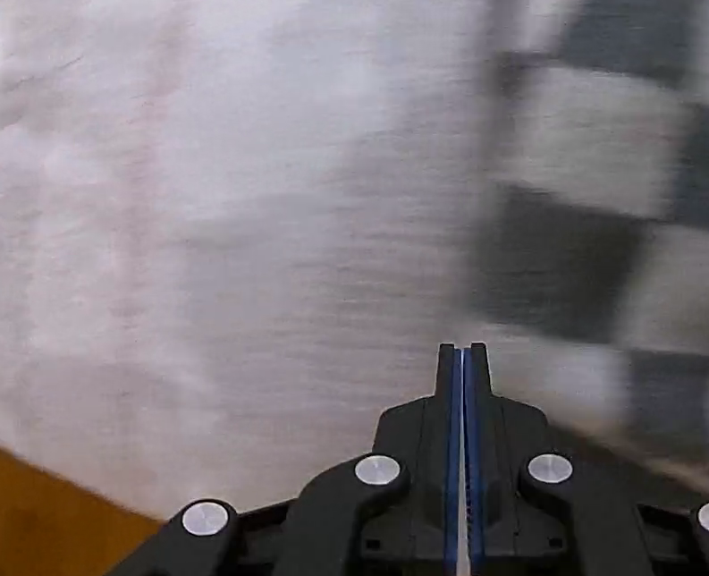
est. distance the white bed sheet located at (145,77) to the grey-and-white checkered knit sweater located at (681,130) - 10.2 in
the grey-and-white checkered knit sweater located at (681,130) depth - 8.1 in
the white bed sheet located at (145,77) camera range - 9.8 in
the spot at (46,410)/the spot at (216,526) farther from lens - the spot at (46,410)
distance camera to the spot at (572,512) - 2.7 in
